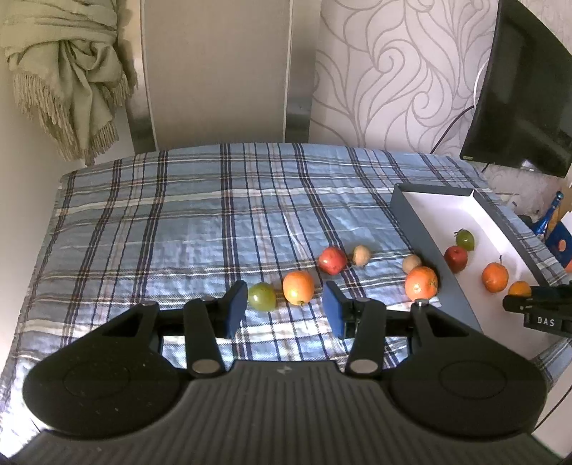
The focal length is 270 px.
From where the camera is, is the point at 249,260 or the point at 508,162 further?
the point at 508,162

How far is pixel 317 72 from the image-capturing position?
521 mm

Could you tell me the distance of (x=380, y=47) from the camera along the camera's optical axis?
1.602 ft

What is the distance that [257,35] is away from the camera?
0.41 m

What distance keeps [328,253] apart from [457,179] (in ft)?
1.33

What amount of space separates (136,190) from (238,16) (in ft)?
1.20

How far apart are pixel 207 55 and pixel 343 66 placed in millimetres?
295

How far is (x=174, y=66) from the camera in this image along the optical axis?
0.42 metres

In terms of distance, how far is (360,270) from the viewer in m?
0.30

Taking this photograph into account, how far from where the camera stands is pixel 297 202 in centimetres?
38.5

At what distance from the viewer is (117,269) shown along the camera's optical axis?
0.887 ft

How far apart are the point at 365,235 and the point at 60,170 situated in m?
0.56

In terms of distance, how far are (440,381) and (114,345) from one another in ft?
0.29

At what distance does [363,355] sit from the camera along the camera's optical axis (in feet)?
0.21

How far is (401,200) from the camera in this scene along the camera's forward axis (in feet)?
1.16

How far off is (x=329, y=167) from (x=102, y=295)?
1.309 feet

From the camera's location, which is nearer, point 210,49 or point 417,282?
point 417,282

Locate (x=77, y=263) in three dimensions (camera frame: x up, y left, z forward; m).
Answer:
(-0.050, 0.271, 0.268)

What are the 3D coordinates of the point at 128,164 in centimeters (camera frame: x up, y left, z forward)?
(10.2, 26.7, 39.0)

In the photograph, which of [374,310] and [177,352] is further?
[177,352]

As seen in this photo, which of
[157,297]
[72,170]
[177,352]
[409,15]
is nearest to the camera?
[177,352]

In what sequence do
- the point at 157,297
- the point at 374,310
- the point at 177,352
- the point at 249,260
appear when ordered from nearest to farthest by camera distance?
the point at 374,310 < the point at 177,352 < the point at 157,297 < the point at 249,260

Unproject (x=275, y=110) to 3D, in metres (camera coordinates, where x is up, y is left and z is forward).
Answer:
(0.236, 0.020, 0.518)
